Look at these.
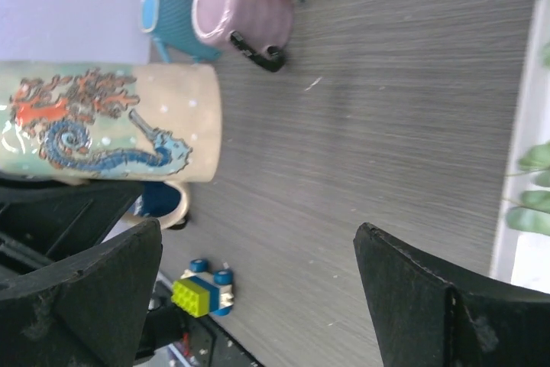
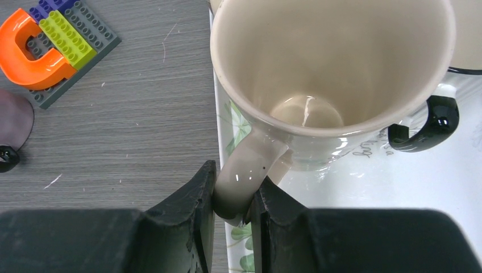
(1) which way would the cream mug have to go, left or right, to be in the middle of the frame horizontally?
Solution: left
